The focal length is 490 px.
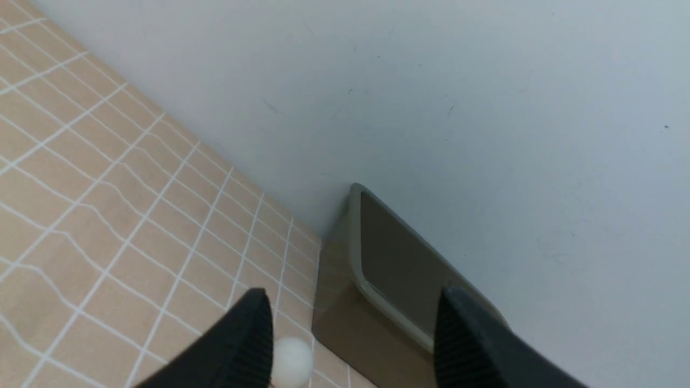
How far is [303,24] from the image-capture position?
0.522m

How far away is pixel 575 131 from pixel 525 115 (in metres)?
0.067

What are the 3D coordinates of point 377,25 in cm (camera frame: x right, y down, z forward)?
(3.3, -18.8, 52.5)

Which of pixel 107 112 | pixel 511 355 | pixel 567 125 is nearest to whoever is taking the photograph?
pixel 511 355

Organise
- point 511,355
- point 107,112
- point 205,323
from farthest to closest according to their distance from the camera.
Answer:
point 107,112 → point 205,323 → point 511,355

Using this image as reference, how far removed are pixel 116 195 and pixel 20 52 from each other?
165 mm

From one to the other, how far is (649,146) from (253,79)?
1.585ft

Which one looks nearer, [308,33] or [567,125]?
[308,33]

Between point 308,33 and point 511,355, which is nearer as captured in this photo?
point 511,355

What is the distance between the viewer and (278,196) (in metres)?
0.618

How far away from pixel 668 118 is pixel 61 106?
65.0 centimetres

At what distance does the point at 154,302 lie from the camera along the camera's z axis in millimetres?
355

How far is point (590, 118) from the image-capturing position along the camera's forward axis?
0.580m

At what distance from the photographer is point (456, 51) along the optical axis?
53.9cm

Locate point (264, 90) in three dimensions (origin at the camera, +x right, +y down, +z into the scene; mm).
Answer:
(-94, -125, 555)

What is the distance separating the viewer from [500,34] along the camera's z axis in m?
0.532

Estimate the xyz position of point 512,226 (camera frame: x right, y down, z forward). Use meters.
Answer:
(0.220, 0.035, 0.648)

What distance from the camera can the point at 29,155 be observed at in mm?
360

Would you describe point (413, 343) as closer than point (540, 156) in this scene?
Yes

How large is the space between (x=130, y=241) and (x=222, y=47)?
253 millimetres

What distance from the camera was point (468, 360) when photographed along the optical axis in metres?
0.093

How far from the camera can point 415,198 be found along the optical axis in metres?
0.624

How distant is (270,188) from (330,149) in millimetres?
91
